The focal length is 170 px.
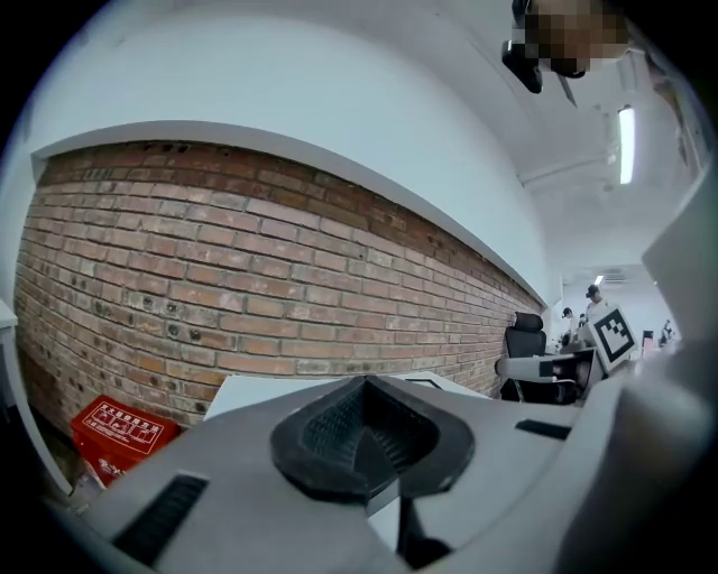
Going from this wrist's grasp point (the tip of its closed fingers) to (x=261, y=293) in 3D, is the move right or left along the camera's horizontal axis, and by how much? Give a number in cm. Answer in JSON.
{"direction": "left", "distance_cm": 29.3}

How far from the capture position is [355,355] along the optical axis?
0.57 m

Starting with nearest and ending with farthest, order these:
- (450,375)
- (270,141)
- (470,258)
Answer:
(270,141), (450,375), (470,258)

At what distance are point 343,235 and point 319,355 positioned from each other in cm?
40.7

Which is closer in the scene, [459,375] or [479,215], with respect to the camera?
[479,215]

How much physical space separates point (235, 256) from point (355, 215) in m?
0.41

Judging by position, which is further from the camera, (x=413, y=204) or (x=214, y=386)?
(x=413, y=204)

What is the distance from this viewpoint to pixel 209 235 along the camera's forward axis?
0.38 meters

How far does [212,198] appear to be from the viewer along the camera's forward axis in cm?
37.5

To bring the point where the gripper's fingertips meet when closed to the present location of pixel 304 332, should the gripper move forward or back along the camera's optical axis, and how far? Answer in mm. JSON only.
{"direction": "forward", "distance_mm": 387}

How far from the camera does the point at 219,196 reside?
0.38 m

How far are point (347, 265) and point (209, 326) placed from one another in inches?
18.23

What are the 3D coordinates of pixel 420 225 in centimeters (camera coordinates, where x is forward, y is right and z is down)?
(72.2, 27.0, -28.7)

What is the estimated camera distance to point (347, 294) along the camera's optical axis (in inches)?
22.15

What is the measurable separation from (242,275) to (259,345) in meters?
0.21

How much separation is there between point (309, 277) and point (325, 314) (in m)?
0.13

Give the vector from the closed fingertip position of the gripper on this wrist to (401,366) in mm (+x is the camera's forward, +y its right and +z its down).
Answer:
(547, 159, 269)

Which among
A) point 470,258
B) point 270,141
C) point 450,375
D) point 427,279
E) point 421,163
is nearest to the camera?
point 270,141

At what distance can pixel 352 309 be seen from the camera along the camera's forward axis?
0.57 meters

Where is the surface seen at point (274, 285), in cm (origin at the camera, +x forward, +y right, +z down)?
(46.2, -25.3, -1.0)

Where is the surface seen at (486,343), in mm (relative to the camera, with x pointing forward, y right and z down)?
(996, 877, 386)

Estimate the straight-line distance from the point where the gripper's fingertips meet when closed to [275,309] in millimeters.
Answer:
436

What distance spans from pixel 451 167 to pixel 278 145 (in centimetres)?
74.9

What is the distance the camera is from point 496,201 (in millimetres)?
889

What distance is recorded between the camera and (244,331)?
419mm

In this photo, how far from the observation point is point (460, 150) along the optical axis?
71.7cm

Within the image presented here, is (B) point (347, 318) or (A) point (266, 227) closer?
(A) point (266, 227)
